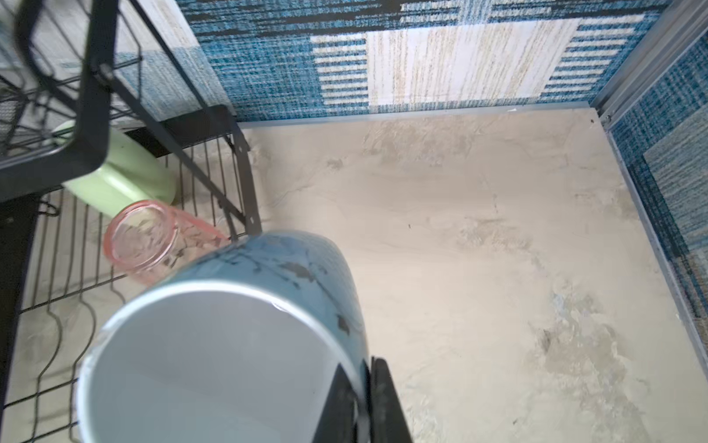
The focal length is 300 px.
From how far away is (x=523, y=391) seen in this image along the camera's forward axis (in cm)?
29.8

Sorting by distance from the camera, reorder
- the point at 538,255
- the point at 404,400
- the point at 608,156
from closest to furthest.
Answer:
the point at 404,400, the point at 538,255, the point at 608,156

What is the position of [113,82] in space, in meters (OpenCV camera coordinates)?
(-0.132, -0.071, 0.164)

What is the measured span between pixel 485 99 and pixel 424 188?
0.178 meters

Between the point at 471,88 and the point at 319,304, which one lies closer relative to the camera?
the point at 319,304

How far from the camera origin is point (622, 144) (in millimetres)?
427

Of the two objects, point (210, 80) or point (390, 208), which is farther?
point (210, 80)

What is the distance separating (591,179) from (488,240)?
0.522 feet

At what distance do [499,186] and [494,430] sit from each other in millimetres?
255

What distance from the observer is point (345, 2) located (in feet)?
1.076

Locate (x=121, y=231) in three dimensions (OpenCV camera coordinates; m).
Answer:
(-0.210, 0.008, 0.272)

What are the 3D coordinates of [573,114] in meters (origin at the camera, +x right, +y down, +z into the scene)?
(0.313, -0.143, 0.410)

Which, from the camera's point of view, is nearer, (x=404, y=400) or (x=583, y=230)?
(x=404, y=400)

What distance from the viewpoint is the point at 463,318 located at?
12.86 inches

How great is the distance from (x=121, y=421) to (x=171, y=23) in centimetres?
40.7

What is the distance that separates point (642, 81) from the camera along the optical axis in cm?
37.3

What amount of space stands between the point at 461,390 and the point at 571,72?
0.411m

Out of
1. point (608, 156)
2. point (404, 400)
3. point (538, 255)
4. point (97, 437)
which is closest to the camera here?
point (97, 437)

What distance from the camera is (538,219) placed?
14.19 inches

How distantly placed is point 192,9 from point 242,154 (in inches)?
6.28

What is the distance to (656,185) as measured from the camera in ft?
1.238

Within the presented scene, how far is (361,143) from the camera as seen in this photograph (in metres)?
0.420

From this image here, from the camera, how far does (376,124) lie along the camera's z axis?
0.431m
